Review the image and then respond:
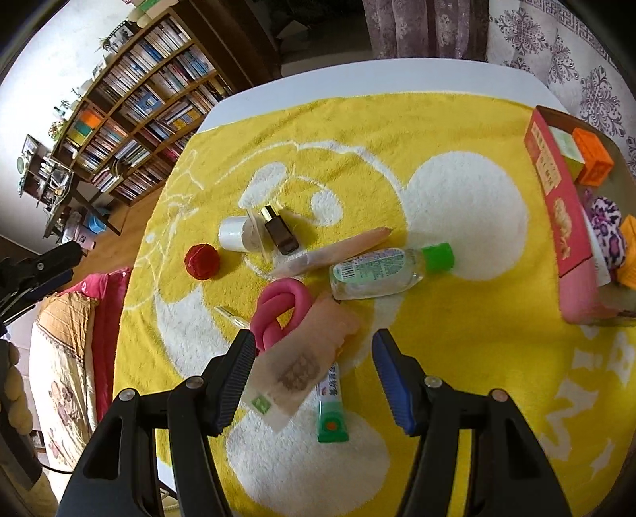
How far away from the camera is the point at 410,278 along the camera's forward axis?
176mm

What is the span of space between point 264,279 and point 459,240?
183 mm

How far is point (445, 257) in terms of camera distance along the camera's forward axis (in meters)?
0.175

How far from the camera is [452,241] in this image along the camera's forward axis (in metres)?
0.194

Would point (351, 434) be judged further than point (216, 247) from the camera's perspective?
No

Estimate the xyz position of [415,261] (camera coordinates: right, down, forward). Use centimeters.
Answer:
(7.6, -0.6, 17.8)

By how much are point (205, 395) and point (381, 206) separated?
0.695ft

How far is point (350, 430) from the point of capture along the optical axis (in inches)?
6.11

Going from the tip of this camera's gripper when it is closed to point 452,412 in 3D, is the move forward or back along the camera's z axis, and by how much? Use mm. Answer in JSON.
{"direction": "back", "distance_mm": 71}

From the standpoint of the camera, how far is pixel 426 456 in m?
0.045

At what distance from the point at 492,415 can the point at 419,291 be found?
0.135 meters

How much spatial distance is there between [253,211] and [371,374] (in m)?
0.203

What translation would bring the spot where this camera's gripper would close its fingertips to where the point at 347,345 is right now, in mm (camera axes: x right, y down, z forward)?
(23, 22, 52)

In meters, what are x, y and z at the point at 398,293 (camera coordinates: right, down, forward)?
(0.065, 0.020, 0.186)

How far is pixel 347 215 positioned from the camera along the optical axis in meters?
0.229

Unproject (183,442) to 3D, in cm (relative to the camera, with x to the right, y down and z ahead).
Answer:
(-3.7, 4.8, 4.7)

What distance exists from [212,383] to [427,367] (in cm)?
15.1

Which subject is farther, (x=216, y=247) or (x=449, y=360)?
(x=216, y=247)

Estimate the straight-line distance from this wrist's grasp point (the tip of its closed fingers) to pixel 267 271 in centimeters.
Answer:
11.6

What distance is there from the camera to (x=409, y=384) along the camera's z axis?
75mm

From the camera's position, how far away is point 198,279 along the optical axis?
23.6 centimetres

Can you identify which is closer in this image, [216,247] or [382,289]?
[382,289]

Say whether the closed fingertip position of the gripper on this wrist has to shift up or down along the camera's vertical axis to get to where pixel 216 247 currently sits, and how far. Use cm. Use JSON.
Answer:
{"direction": "up", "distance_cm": 6.0}

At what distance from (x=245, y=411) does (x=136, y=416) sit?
0.496 ft

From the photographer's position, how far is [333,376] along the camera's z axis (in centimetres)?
17.0
